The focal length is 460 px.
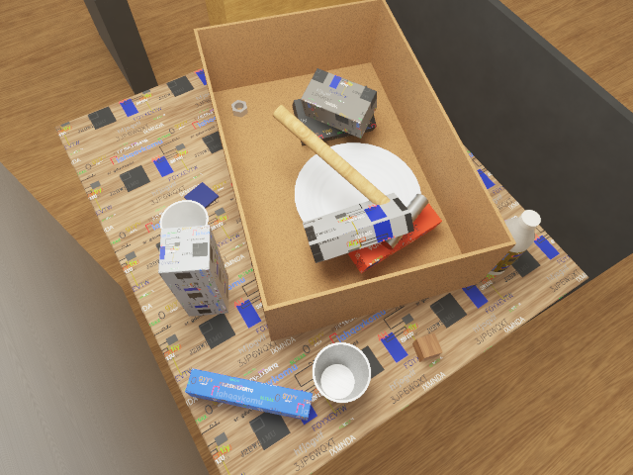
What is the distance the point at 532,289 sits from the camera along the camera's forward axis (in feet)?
2.83

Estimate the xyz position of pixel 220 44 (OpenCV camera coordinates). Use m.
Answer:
(-0.199, -0.398, 0.948)

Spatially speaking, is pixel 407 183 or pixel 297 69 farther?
pixel 297 69

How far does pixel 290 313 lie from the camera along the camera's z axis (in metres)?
0.69

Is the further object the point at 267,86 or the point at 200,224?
the point at 267,86

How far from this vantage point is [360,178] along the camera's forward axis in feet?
2.60

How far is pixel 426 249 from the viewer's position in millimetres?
890

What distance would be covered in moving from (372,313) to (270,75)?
59.6 cm

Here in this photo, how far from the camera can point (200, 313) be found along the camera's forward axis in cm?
80.7

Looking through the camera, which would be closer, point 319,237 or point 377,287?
point 377,287

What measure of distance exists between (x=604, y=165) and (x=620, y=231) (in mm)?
144

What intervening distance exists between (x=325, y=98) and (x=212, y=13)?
47.16 inches

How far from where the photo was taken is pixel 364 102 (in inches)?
34.47

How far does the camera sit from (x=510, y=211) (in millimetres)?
939

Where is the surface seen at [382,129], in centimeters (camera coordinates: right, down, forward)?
(14.6, -24.1, 102.2)

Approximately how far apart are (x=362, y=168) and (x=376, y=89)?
9.19 inches

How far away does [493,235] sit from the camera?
2.500ft

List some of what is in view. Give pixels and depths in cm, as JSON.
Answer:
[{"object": "box", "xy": [357, 228], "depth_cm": 75.0}, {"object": "tile", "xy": [202, 195], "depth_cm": 92.7}]
